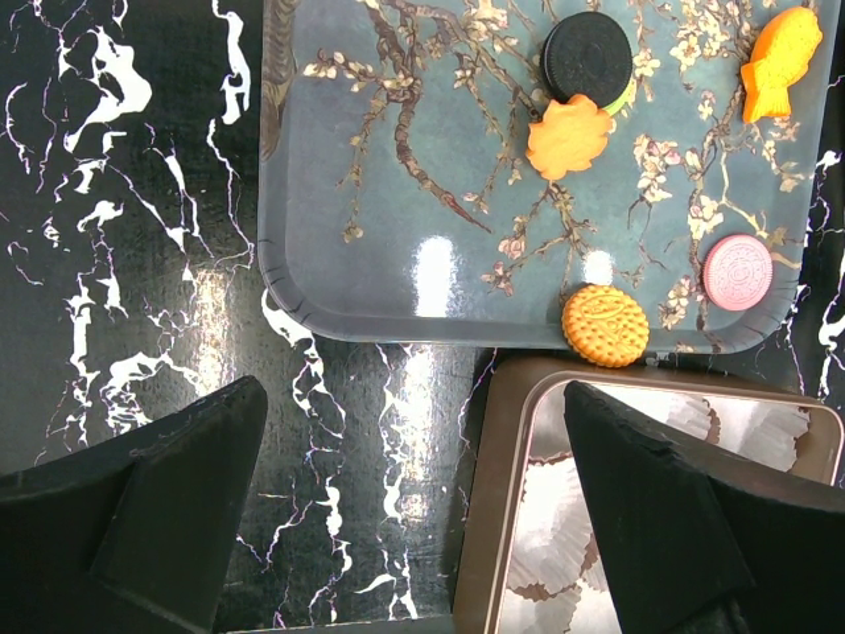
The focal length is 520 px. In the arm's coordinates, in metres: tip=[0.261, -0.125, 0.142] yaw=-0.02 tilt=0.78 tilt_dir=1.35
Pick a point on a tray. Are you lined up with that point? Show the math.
Tray: pixel (394, 165)
Spot straight below the gripper: (376, 335)
Offset right in the picture ≈ 0.010 m
Offset up in the picture ≈ 0.086 m
Picture right, in the arm's axes = (cos(yaw), sin(yaw)) = (cos(-0.02), sin(-0.02)) = (1.000, -0.020)
Picture up, in the arm's axes = (-sin(yaw), cos(yaw)) = (0.020, 1.000)
Move = offset right × picture right + offset up × picture up = 0.010 × (1.000, -0.020) + 0.086 × (0.020, 1.000) = (0.012, 0.086) m
Target = tip + move = (0.261, -0.125) + (0.012, 0.086) = (0.273, -0.039) m
Length of the move = √(0.012² + 0.086²) = 0.087 m
Lined up (within 0.02 m)? 0.087 ≥ 0.02, so no
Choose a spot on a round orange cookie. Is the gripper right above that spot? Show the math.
Round orange cookie: pixel (605, 324)
Spot straight below the gripper: (376, 335)
Offset right in the picture ≈ 0.120 m
Offset up in the picture ≈ 0.006 m
Picture right, in the arm's axes = (cos(yaw), sin(yaw)) = (cos(-0.02), sin(-0.02)) = (1.000, -0.020)
Picture up, in the arm's axes = (-sin(yaw), cos(yaw)) = (0.020, 1.000)
Move = offset right × picture right + offset up × picture up = 0.120 × (1.000, -0.020) + 0.006 × (0.020, 1.000) = (0.120, 0.004) m
Target = tip + move = (0.261, -0.125) + (0.120, 0.004) = (0.381, -0.121) m
Length of the move = √(0.120² + 0.004²) = 0.120 m
Lined up (within 0.02 m)? 0.120 ≥ 0.02, so no
